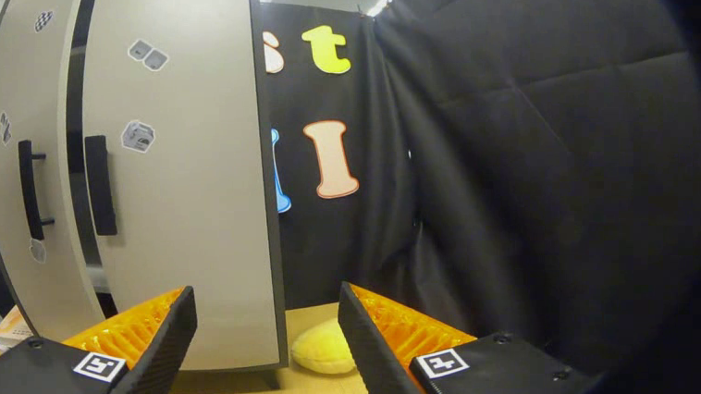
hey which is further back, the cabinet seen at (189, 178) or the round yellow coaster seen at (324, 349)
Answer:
The round yellow coaster is the farther one.
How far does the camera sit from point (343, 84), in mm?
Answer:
1137 mm from the camera.
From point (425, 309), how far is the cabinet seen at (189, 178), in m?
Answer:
Somewhere around 1.012 m.
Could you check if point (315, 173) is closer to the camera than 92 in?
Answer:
Yes
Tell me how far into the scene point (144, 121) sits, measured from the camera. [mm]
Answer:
Roughly 291 mm from the viewpoint.
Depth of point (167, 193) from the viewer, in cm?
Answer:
Somewhere near 32.2 cm.
